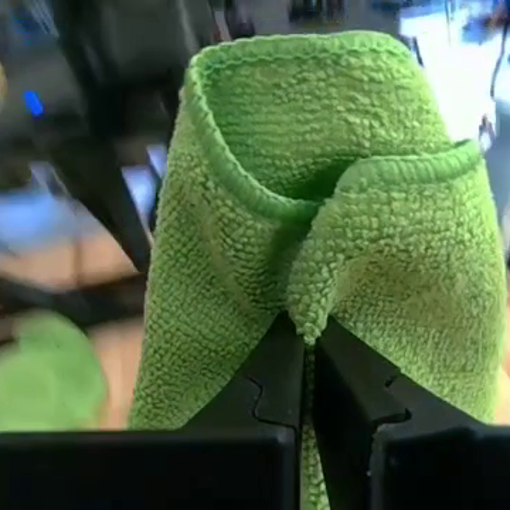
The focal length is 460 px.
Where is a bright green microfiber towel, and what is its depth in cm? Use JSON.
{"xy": [329, 225], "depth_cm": 9.5}
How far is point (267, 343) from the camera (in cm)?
8.8
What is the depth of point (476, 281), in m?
0.109
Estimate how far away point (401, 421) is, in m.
0.061
